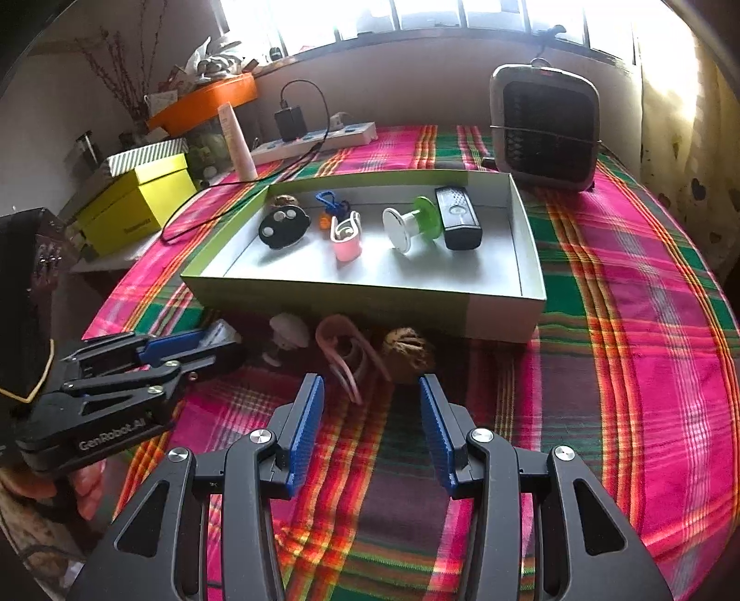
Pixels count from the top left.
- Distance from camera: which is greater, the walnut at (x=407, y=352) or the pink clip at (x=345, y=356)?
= pink clip
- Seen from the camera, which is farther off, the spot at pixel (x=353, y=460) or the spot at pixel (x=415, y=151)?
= spot at pixel (x=415, y=151)
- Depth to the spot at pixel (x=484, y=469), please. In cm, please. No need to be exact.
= 6
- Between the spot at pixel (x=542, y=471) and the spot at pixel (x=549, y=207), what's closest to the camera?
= spot at pixel (x=542, y=471)
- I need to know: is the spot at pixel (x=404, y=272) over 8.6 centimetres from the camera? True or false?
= True
